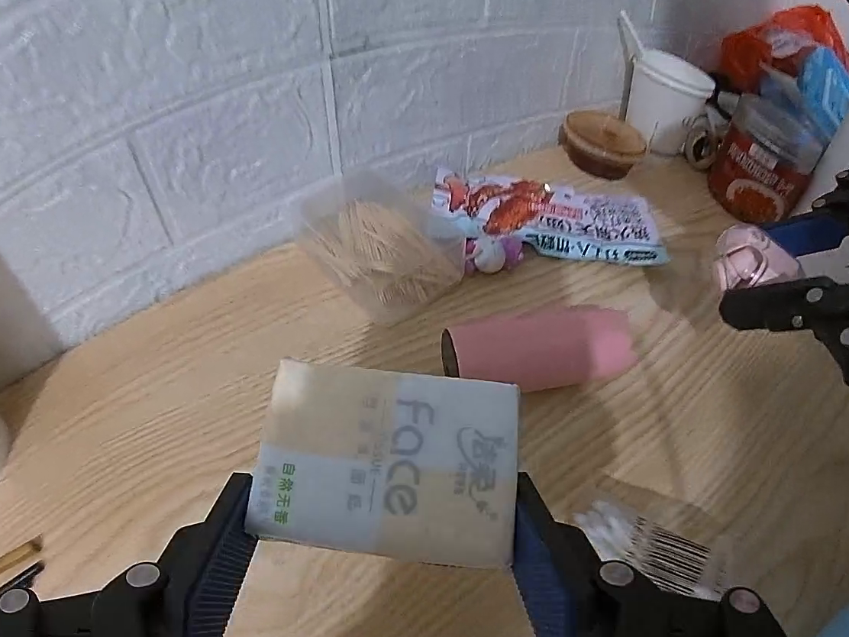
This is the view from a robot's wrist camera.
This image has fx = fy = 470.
> Would the soft tissue pack take up less of the picture if it were relocated to the snack packet at pixel x=550, y=218's position?
Yes.
> To push the white paper cup at pixel x=668, y=103 away from the soft tissue pack, which side of the white paper cup at pixel x=668, y=103 does my hand go on, right or left, from the camera's view?
Left.
> If the photo were a map with north at the top, would the soft tissue pack be south of the snack packet at pixel x=550, y=218?
Yes.
> Which way should I push the sauce cup at pixel x=603, y=145 to get it farther from the soft tissue pack: left or right, from the camera's view?
Right.
> If the camera's view of one object were obstructed by the other after lining them up, which would be getting obstructed, the soft tissue pack or the pink cylinder at pixel x=538, y=351?
The pink cylinder.
